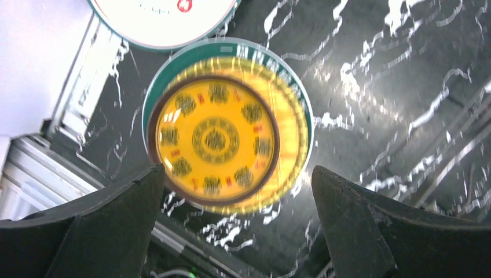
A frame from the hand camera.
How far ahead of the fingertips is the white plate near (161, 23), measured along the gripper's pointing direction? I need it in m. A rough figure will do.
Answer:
0.21 m along the approach axis.
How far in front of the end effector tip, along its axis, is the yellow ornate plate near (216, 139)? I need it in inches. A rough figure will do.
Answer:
4 in in the pointing direction.
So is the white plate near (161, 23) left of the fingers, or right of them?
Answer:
Left, I think.
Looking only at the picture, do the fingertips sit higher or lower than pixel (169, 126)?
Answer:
In the picture, the fingertips appear lower than pixel (169, 126).
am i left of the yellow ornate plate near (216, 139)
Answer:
No
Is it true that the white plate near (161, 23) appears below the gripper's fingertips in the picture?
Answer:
No.
